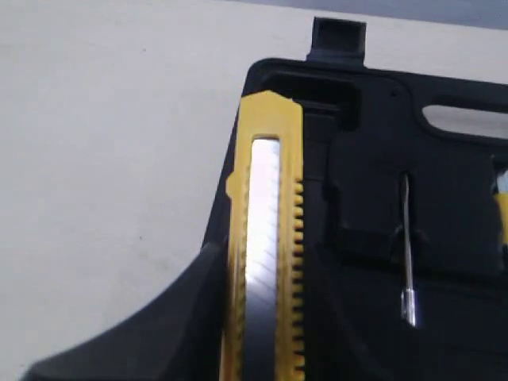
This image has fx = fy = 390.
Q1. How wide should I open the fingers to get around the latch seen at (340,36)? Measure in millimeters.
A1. Edge to edge, the latch seen at (340,36) spans 31 millimeters.

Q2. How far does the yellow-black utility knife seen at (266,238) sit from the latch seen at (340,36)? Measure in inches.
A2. Going straight from the latch seen at (340,36) to the yellow-black utility knife seen at (266,238) covers 6.3 inches.

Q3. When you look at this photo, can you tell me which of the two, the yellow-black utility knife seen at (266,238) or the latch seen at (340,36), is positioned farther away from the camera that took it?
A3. Of the yellow-black utility knife seen at (266,238) and the latch seen at (340,36), the camera is farther from the latch.

